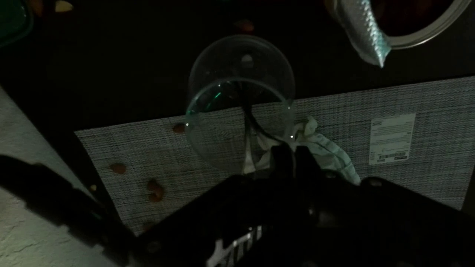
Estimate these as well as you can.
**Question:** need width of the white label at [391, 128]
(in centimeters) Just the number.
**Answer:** 4.5

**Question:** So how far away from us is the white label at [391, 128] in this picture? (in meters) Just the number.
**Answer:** 0.293

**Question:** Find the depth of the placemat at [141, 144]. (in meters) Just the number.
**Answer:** 0.312

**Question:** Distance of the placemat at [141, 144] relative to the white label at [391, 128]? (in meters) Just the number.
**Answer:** 0.278

